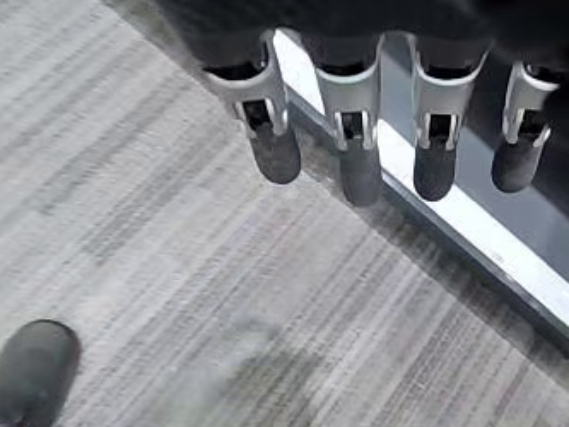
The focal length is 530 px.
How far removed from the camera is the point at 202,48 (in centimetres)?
10.3

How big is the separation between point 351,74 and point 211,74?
0.118ft

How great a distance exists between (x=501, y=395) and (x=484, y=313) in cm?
9.5

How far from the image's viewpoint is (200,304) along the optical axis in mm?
567

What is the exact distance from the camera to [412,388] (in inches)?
21.91

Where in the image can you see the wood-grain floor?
(93, 210)

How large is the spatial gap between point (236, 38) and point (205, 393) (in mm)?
503

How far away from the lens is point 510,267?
1.561 feet

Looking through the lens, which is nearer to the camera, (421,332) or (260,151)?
(260,151)

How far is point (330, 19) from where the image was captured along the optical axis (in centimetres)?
8.2

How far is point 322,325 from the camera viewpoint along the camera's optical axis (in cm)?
56.9

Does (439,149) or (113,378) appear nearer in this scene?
(439,149)

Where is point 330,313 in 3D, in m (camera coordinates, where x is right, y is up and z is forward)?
(0.049, -0.108, 0.572)

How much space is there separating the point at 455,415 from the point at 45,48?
581mm

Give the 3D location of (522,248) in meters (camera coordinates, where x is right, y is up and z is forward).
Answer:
(0.222, -0.032, 0.472)

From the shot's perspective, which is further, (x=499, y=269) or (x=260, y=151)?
(x=499, y=269)

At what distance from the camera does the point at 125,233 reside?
0.580 meters

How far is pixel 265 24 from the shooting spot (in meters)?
0.087
